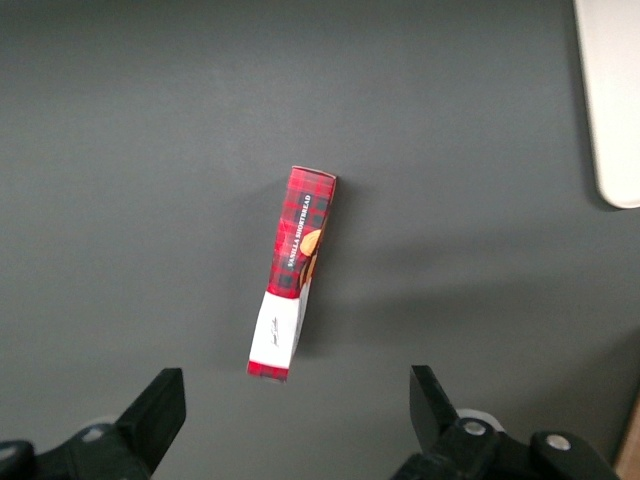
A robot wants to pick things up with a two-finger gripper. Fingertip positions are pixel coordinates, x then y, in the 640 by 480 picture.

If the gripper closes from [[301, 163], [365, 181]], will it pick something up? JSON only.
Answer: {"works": false, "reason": "finger_hits_object"}

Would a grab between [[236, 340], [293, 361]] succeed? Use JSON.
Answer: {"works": false, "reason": "off_balance"}

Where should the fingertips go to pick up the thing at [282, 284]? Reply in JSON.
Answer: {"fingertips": [[262, 268], [315, 281]]}

